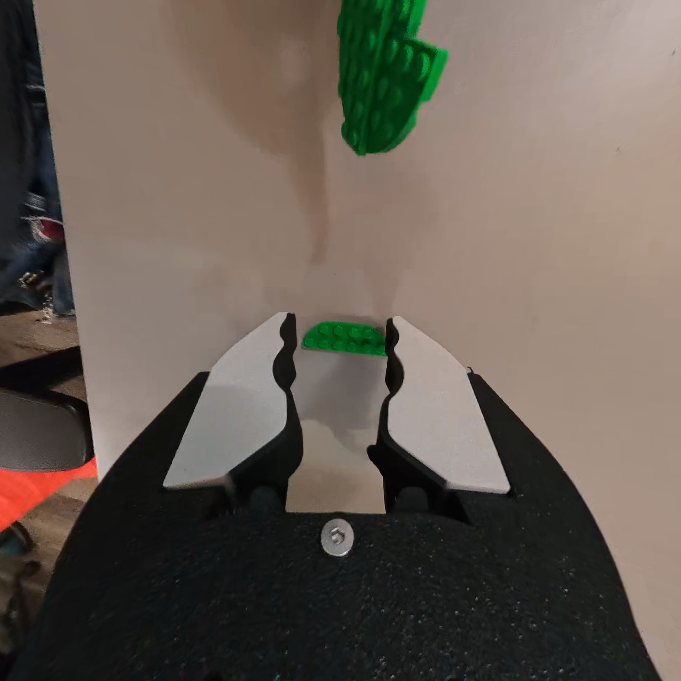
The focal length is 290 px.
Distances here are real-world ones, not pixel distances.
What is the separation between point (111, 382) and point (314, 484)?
0.513ft

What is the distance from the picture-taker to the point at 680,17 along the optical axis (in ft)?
0.345

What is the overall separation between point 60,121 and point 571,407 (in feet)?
1.027

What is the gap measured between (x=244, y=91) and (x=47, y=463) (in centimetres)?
33.5

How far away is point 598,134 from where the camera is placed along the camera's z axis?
11.8 centimetres

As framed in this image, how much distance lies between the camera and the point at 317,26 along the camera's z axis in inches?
4.93

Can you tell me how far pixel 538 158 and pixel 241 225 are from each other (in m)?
0.143

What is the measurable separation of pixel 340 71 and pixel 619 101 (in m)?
0.112

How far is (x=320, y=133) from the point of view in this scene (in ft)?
0.446

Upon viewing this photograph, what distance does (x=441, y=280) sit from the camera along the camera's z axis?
14.4 centimetres

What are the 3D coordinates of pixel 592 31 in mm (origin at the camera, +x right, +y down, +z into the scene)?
(97, -119, 110)

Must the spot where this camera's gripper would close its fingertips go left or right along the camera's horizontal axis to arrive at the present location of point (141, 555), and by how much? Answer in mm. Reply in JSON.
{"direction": "left", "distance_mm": 35}

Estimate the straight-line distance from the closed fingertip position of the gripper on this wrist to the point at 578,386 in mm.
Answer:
124

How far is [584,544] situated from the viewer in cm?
5.2

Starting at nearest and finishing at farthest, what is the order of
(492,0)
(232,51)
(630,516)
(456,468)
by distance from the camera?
(456,468) → (492,0) → (232,51) → (630,516)

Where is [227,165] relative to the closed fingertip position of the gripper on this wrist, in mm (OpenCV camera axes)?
(-59, -80, 4)

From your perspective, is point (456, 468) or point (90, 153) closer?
point (456, 468)

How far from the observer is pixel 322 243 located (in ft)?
0.489

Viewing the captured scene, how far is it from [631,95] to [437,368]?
13.6cm

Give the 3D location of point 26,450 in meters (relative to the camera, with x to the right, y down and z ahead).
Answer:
(-0.278, 0.098, 0.252)

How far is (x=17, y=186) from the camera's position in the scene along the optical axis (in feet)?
0.817

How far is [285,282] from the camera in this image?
6.22 inches

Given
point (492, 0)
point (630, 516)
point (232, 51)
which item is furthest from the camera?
point (630, 516)

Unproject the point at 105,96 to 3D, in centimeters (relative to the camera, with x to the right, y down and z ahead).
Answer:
(-12.2, -12.7, 14.8)

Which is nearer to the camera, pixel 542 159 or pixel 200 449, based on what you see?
pixel 200 449

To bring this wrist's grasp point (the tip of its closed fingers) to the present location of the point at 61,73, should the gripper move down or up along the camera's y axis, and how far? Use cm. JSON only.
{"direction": "up", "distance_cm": 12.9}

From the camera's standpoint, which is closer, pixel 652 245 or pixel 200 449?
pixel 200 449
